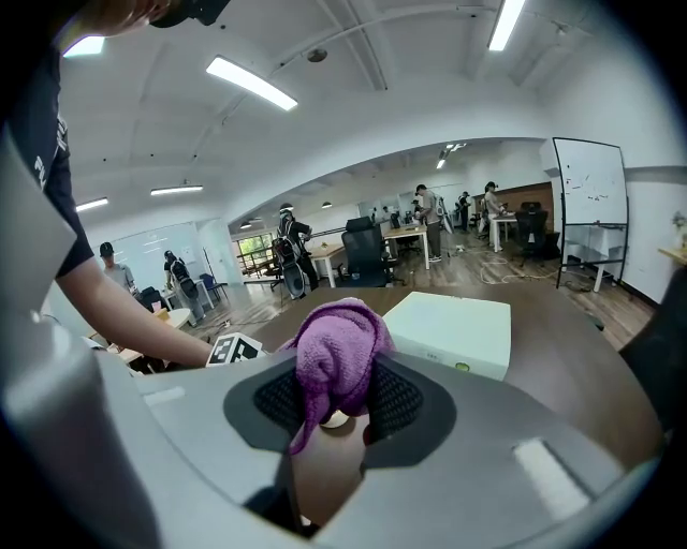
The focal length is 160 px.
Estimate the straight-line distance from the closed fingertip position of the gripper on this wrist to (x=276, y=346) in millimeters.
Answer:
527

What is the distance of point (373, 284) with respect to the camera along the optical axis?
1.68m

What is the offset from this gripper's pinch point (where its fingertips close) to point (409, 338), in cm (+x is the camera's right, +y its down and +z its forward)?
(15.8, 11.3, 24.2)

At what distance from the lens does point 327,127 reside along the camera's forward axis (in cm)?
249.1

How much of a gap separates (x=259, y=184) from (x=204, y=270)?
306.1 cm

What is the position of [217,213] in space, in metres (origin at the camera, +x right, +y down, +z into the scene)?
(-3.934, -1.661, 4.097)

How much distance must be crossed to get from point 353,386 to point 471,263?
11.098 ft

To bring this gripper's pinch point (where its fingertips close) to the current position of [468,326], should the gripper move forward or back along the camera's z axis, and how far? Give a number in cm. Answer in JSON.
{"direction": "forward", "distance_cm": 21.3}

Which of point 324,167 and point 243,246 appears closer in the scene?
point 324,167

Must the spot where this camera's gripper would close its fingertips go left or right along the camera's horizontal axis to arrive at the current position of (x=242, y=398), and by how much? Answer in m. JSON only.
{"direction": "left", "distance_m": 0.033}

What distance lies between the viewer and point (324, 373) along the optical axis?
7.8 cm

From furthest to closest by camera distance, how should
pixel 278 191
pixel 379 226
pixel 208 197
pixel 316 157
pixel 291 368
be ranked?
pixel 208 197
pixel 278 191
pixel 316 157
pixel 379 226
pixel 291 368

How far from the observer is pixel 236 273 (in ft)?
15.45

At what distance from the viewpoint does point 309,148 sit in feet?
9.13

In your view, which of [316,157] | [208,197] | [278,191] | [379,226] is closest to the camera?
[379,226]

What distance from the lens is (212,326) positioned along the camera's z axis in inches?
99.28

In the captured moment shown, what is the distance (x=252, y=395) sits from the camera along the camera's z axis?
50mm

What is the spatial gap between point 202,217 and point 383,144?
16.490ft

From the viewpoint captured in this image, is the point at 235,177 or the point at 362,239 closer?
the point at 362,239

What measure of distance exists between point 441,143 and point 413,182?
2.47 m

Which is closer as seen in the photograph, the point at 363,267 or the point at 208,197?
the point at 363,267

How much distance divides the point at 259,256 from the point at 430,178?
6.03 meters

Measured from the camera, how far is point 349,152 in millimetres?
2580

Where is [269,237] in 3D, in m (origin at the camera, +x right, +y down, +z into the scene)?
(-2.395, -0.966, 4.849)

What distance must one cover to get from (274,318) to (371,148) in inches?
117.25

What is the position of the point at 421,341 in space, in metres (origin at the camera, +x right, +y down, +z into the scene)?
(0.172, 0.167, 0.327)

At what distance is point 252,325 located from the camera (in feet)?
7.61
